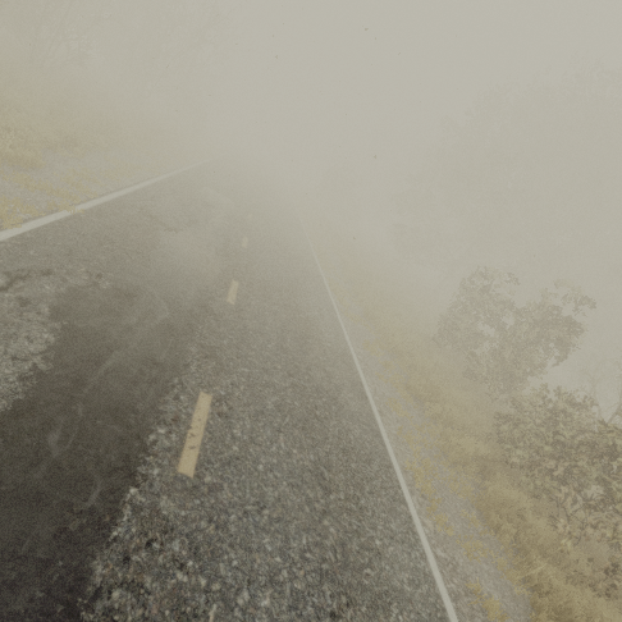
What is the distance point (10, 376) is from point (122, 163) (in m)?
12.7

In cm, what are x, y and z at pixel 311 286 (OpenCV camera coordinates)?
(1, -83, 1444)

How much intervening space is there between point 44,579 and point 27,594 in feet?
0.42

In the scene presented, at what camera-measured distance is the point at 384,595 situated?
4.31 m

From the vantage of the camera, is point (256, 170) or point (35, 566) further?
point (256, 170)

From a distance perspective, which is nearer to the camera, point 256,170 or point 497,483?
point 497,483

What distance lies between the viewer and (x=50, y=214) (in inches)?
310

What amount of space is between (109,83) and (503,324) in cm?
3102

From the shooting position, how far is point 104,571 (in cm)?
293

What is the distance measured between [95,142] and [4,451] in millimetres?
13888

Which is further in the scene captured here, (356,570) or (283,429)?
(283,429)

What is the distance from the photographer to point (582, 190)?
29.1 meters

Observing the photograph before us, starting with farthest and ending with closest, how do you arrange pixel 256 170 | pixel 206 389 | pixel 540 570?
pixel 256 170
pixel 540 570
pixel 206 389

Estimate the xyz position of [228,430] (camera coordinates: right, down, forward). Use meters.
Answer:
(-1.06, 1.54, 5.13)

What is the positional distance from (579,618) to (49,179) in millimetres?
13203

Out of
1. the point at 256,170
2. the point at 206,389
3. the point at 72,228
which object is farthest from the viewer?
the point at 256,170

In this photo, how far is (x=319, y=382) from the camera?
802 cm

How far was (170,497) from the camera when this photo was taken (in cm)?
380

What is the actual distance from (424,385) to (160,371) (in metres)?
7.92

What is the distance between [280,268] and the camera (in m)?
13.9
